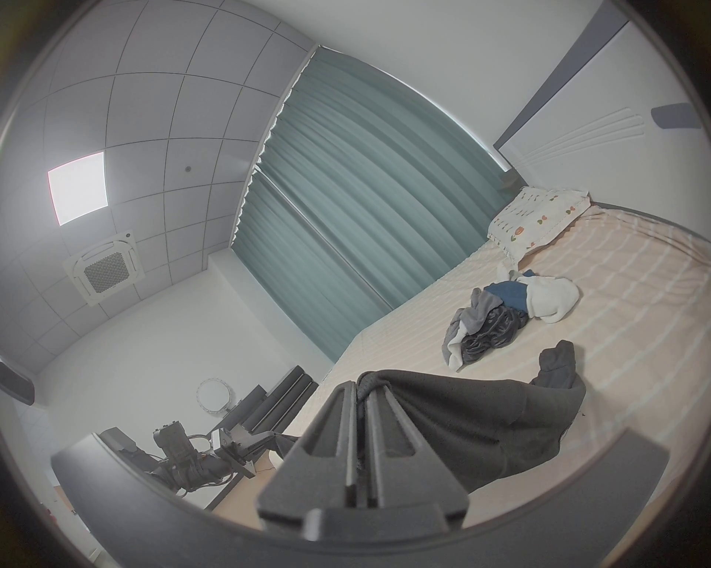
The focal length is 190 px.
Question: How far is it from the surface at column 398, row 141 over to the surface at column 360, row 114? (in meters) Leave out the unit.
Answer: 0.46

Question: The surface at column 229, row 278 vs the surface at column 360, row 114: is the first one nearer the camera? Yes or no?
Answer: No

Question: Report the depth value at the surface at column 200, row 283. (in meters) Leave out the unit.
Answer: 2.83

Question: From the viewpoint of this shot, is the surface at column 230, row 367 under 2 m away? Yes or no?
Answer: No

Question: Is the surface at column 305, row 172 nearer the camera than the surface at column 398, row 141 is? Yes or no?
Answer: No

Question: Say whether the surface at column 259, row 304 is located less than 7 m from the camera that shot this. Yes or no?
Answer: Yes

